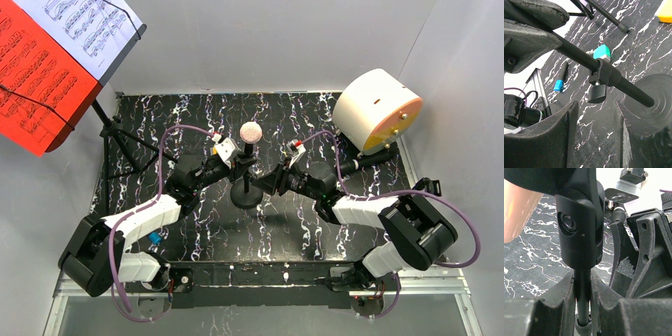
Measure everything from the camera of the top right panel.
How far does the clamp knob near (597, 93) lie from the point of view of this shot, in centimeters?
about 14.4 centimeters

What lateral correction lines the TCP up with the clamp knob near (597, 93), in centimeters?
right: 0.3 centimeters

